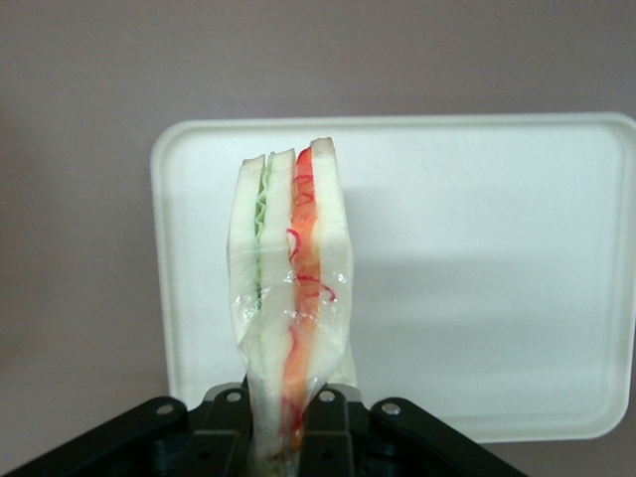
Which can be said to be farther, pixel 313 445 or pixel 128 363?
pixel 128 363

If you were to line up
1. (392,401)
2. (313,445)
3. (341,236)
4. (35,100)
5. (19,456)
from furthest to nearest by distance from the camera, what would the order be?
(19,456), (35,100), (341,236), (392,401), (313,445)

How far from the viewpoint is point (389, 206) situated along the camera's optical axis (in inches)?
12.03

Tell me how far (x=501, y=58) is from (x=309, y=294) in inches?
10.60

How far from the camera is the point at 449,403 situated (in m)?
0.328

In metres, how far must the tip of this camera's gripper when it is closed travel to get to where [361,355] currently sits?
0.168

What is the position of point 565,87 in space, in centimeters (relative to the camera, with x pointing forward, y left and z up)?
(29.7, -19.0, 12.1)

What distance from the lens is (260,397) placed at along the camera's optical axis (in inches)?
4.54

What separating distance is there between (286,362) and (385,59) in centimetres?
25.5

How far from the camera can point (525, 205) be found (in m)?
0.308

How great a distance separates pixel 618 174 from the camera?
30.7 centimetres

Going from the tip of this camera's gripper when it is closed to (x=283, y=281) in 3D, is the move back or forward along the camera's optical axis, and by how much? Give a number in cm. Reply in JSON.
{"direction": "back", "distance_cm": 3.2}

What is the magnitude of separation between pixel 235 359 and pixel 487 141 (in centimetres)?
26.8

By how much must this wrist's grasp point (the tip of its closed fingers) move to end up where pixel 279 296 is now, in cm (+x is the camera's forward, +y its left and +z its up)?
(-3.4, 0.2, 3.5)

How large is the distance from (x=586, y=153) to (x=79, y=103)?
15.64 inches

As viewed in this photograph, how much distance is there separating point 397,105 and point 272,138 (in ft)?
0.325

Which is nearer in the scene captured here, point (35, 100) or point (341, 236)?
point (341, 236)

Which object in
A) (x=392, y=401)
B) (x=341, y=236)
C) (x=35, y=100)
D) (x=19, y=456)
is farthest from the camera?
(x=19, y=456)

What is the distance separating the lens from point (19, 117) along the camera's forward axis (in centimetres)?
29.2

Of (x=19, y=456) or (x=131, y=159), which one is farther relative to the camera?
(x=19, y=456)

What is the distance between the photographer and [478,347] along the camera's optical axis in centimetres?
32.2

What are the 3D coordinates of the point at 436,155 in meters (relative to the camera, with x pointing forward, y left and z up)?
(0.302, -0.091, 0.069)

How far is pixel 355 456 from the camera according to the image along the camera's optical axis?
0.350 ft

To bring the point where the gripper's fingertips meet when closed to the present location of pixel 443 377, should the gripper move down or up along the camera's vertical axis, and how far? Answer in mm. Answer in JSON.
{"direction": "down", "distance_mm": 60}

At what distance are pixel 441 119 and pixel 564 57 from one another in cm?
10.6

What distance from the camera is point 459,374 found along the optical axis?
325 mm

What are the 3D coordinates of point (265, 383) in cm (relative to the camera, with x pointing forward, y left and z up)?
(11.7, 1.7, -4.2)
